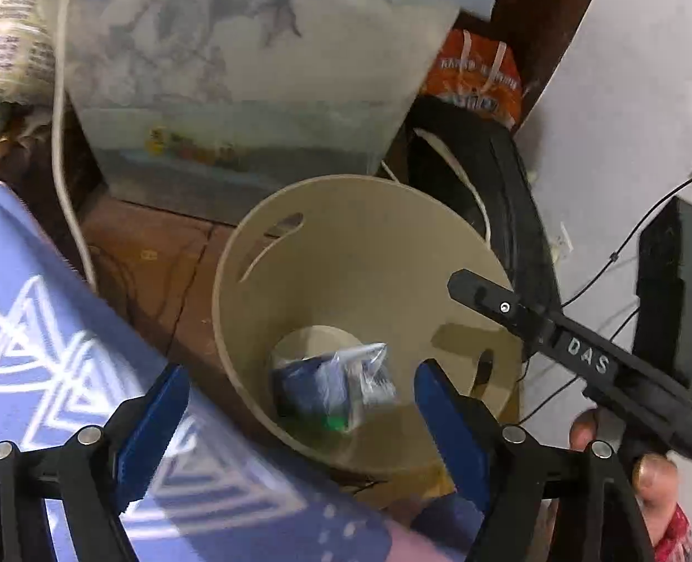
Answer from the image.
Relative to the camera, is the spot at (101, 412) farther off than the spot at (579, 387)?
no
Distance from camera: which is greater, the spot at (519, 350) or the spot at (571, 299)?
spot at (571, 299)
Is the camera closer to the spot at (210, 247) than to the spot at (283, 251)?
no
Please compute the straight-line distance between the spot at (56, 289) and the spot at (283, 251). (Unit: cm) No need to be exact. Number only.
18
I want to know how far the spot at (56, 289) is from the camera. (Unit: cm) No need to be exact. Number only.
15
